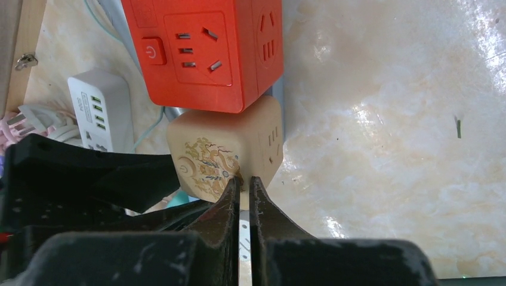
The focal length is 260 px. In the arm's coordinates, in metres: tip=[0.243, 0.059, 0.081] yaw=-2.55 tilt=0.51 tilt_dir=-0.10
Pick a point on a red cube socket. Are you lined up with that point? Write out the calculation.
Red cube socket: pixel (207, 43)
Going straight down, the gripper lands at: (287, 122)
Gap right in the picture ≈ -0.017 m
Gap up in the picture ≈ 0.074 m
Picture right, in the arm's axes = (cos(yaw), sin(yaw)) = (cos(-2.55), sin(-2.55)) = (-0.830, -0.558)
Picture up, in the arm's axes = (-sin(yaw), cos(yaw)) = (0.558, -0.830)
Move = gap right * picture right + gap up * picture up = -0.017 * (-0.830, -0.558) + 0.074 * (0.558, -0.830) = (0.055, -0.052) m
Target = tip + move = (0.243, 0.059) + (0.055, -0.052) = (0.298, 0.007) m
Length of the move = sqrt(0.055^2 + (-0.052)^2) = 0.076 m
Lined up (within 0.02 m)? 0.076 >= 0.02, so no
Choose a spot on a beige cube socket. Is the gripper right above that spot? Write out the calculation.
Beige cube socket: pixel (225, 145)
Going straight down, the gripper lands at: (287, 122)
Gap right in the picture ≈ -0.011 m
Gap up in the picture ≈ 0.022 m (measured in the arm's xy plane; from this camera angle, the point appears below the landing spot)
Picture right, in the arm's axes = (cos(yaw), sin(yaw)) = (cos(-2.55), sin(-2.55)) = (-0.830, -0.558)
Picture up, in the arm's axes = (-sin(yaw), cos(yaw)) = (0.558, -0.830)
Move = gap right * picture right + gap up * picture up = -0.011 * (-0.830, -0.558) + 0.022 * (0.558, -0.830) = (0.021, -0.012) m
Target = tip + move = (0.243, 0.059) + (0.021, -0.012) = (0.264, 0.047) m
Length of the move = sqrt(0.021^2 + (-0.012)^2) = 0.024 m
Lined up (within 0.02 m)? 0.024 >= 0.02, so no
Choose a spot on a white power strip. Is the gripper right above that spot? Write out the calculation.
White power strip: pixel (99, 89)
Going straight down, the gripper lands at: (287, 122)
Gap right in the picture ≈ -0.177 m
Gap up in the picture ≈ 0.011 m
Picture right, in the arm's axes = (cos(yaw), sin(yaw)) = (cos(-2.55), sin(-2.55)) = (-0.830, -0.558)
Picture up, in the arm's axes = (-sin(yaw), cos(yaw)) = (0.558, -0.830)
Move = gap right * picture right + gap up * picture up = -0.177 * (-0.830, -0.558) + 0.011 * (0.558, -0.830) = (0.153, 0.090) m
Target = tip + move = (0.243, 0.059) + (0.153, 0.090) = (0.396, 0.149) m
Length of the move = sqrt(0.153^2 + 0.090^2) = 0.178 m
Lined up (within 0.02 m)? 0.178 >= 0.02, so no
